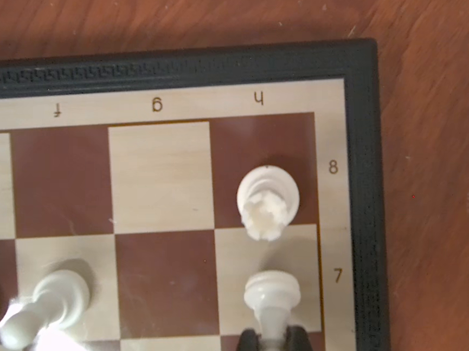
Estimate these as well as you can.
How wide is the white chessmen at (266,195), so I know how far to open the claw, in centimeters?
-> 1.8 centimeters
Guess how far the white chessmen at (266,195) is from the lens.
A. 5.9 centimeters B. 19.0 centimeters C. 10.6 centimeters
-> C
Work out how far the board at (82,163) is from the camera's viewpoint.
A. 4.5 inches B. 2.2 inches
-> A
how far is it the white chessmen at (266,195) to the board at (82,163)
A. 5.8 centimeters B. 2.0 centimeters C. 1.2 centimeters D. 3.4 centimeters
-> A
